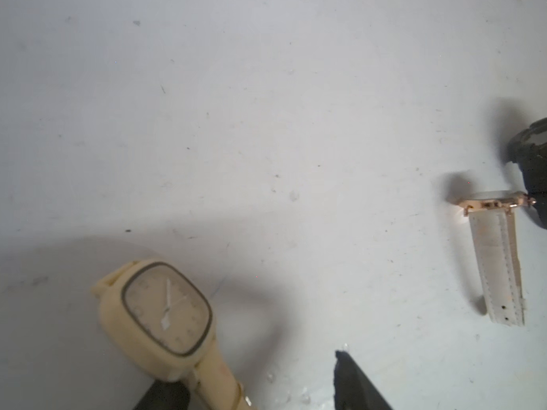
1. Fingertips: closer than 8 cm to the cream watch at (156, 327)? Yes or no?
Yes.
